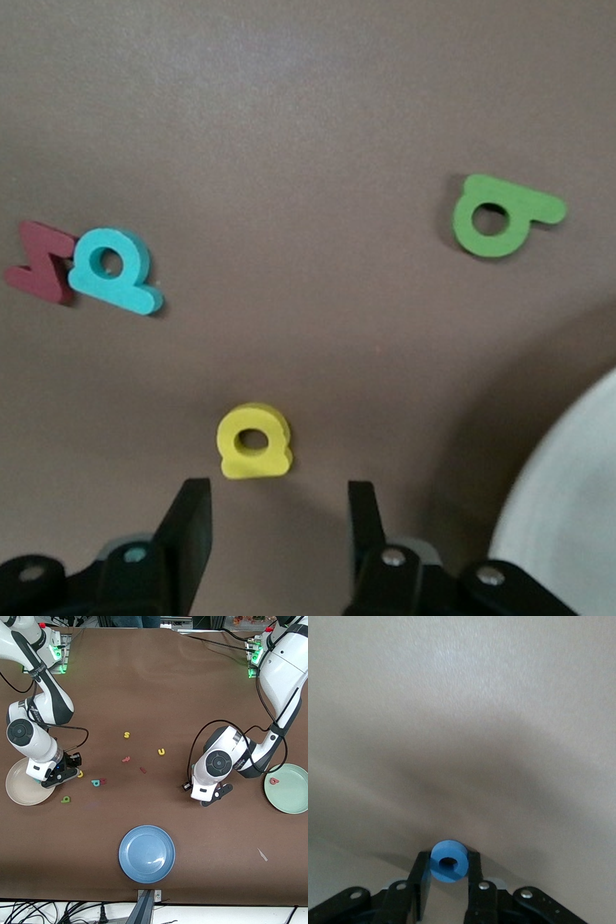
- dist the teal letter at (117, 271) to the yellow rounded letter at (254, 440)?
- 7.7 cm
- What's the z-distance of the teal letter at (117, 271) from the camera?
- 19.4 cm
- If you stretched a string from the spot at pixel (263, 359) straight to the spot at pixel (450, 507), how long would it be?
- 8.4 cm
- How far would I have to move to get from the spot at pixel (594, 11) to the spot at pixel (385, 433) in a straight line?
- 15.1 cm
